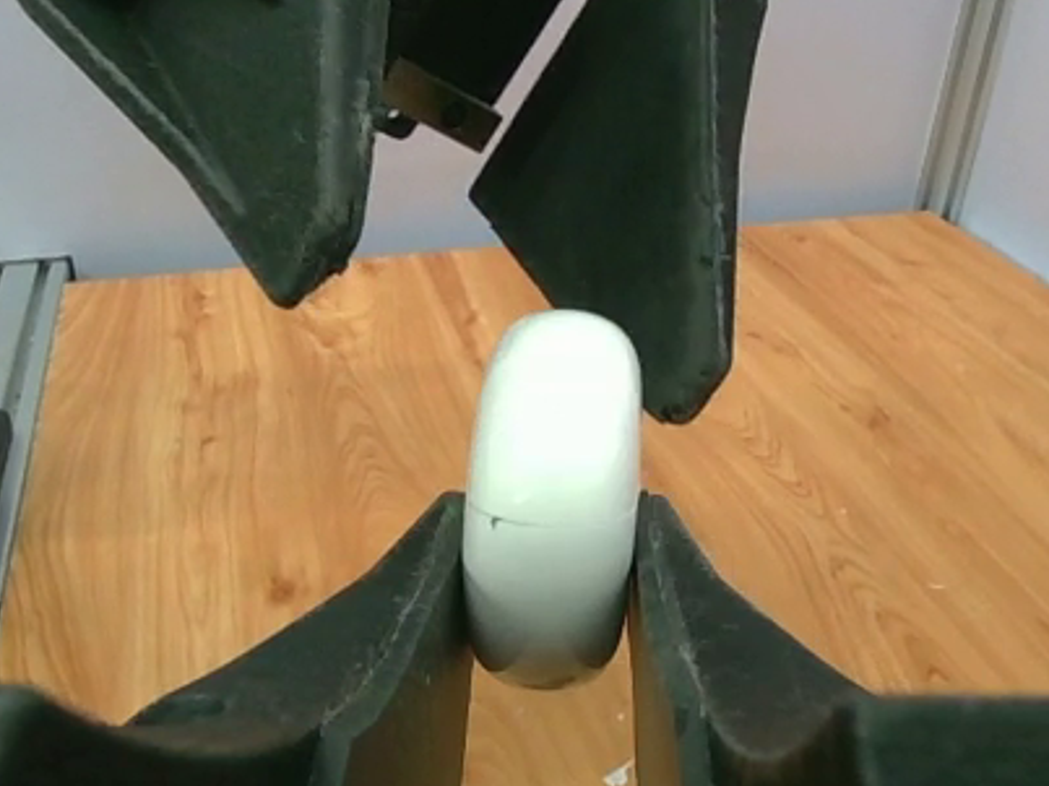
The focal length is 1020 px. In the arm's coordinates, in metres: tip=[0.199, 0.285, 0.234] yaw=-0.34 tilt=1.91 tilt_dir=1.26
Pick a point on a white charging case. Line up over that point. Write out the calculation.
White charging case: pixel (558, 422)
Spot straight below the gripper: below the picture
Error right in the picture ≈ -0.001 m
Error up in the picture ≈ -0.021 m (as if seen from straight overhead; perspective puts the point's pixel above the landing spot)
Picture right, in the arm's axes = (cos(yaw), sin(yaw)) = (cos(-0.34), sin(-0.34)) = (0.943, -0.333)
Picture up, in the arm's axes = (-sin(yaw), cos(yaw)) = (0.333, 0.943)
Move = error right × picture right + error up × picture up = -0.001 × (0.943, -0.333) + (-0.021) × (0.333, 0.943) = (-0.008, -0.019) m
Goal = tip + move = (0.199, 0.285) + (-0.008, -0.019) = (0.191, 0.266) m
Length of the move = √((-0.008)² + (-0.019)²) = 0.021 m
Lined up before the move (within 0.02 m)? 0.021 ≥ 0.02, so no
